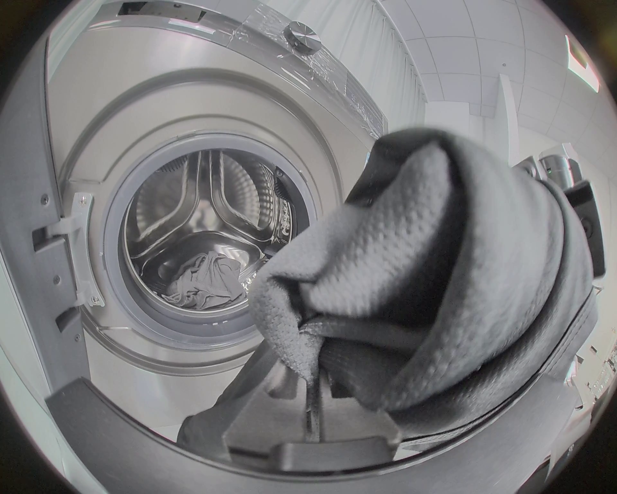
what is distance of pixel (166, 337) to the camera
17.7cm

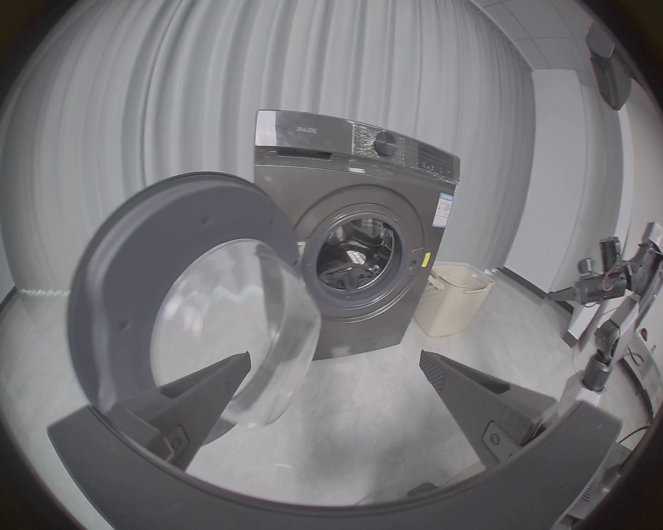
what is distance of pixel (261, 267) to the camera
27.4cm

